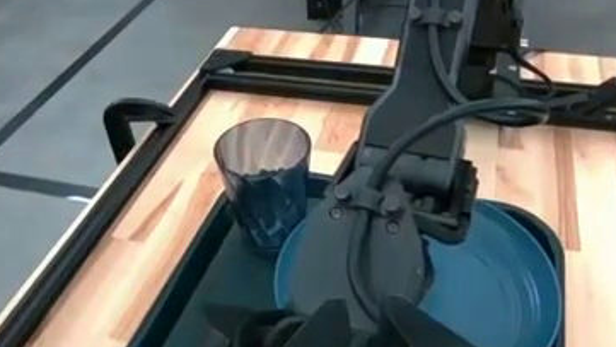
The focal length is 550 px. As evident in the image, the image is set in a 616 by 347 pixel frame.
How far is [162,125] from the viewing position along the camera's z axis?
2.426ft

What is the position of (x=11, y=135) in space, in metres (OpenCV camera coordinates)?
(-1.240, -0.154, 2.322)

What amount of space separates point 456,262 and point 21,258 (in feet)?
5.382

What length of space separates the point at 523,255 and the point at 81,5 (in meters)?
3.392

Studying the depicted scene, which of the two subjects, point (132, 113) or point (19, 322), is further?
point (132, 113)

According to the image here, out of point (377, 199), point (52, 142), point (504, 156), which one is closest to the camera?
point (377, 199)

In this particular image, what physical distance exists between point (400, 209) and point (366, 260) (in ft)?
0.105

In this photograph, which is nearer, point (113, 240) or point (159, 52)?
point (113, 240)

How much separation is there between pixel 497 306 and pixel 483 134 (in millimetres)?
287

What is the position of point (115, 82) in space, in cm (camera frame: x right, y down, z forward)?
(-89.8, -41.7, 262.0)

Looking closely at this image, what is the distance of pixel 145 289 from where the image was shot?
545 mm

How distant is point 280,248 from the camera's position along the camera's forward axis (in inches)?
22.24

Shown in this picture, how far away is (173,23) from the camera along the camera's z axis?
3.087 metres

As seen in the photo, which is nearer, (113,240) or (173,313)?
(173,313)

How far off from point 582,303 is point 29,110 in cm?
249.8

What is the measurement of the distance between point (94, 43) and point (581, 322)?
2.929 meters

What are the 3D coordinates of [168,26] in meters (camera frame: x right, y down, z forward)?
(-0.758, -0.788, 3.071)

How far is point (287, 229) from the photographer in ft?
1.814

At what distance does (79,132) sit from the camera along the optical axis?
2315mm

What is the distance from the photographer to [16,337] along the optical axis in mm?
486

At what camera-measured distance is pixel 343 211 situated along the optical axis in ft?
0.947

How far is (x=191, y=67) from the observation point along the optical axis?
2.695 m

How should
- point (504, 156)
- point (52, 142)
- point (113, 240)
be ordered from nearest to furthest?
1. point (113, 240)
2. point (504, 156)
3. point (52, 142)
